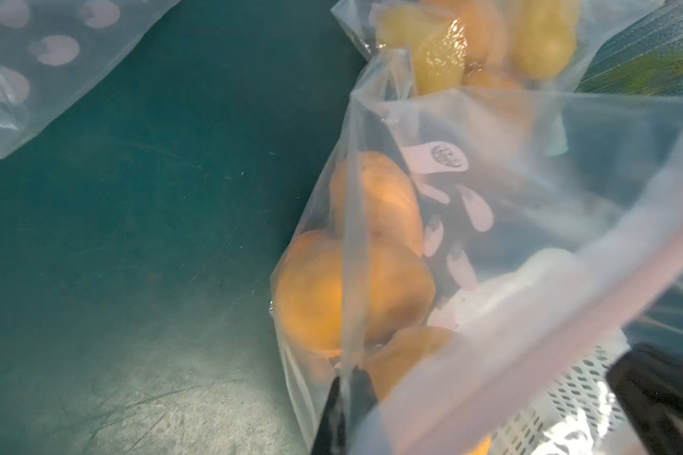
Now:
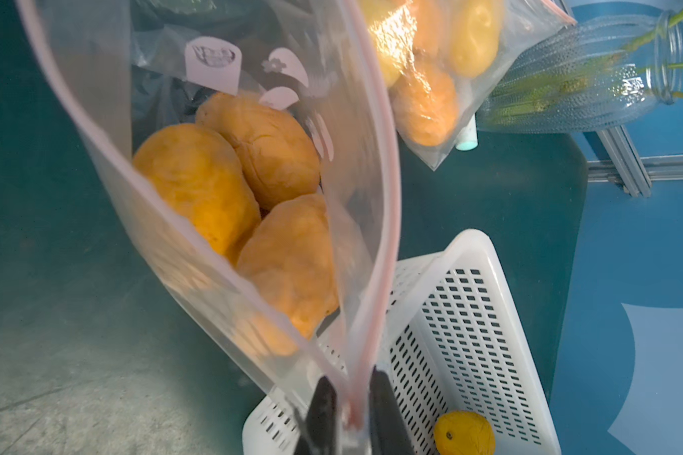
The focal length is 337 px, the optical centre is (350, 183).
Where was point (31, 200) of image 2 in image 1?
[155, 241]
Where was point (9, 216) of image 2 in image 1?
[141, 254]
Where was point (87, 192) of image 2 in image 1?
[191, 232]
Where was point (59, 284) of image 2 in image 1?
[175, 306]
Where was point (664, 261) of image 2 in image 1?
out of view
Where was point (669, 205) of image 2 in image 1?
out of view
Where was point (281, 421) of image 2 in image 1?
hidden
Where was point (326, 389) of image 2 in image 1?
on the gripper
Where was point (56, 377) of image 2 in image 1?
[176, 381]
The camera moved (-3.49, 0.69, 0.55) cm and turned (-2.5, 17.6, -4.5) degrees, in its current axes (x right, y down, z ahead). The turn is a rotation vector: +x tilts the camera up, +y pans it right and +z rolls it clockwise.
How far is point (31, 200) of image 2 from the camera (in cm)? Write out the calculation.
Match in image 1: (155, 241)
Lens distortion: small
Corrected for the turn = (155, 241) rotated by (2.5, -17.6, 4.5) degrees = (-23, 216)
Parallax in x = -23 - 31 = -54 px
Pixels from centre = -23 - 350 = -373 px
Depth = (focal length × move right - pixels from centre × move ahead) / parallax = (337 × (-3.49) - (-373) × 0.55) / (-54) = (-1176.13 - (-205.15)) / (-54) = -970.98 / (-54) = 18.0 cm
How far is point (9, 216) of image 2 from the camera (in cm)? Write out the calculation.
Match in image 1: (141, 254)
Lens distortion: small
Corrected for the turn = (141, 254) rotated by (2.5, -17.6, 4.5) degrees = (-47, 232)
Parallax in x = -47 - 9 = -56 px
Pixels from centre = -47 - 350 = -397 px
Depth = (focal length × move right - pixels from centre × move ahead) / parallax = (337 × (-3.49) - (-397) × 0.55) / (-56) = (-1176.13 - (-218.35)) / (-56) = -957.78 / (-56) = 17.1 cm
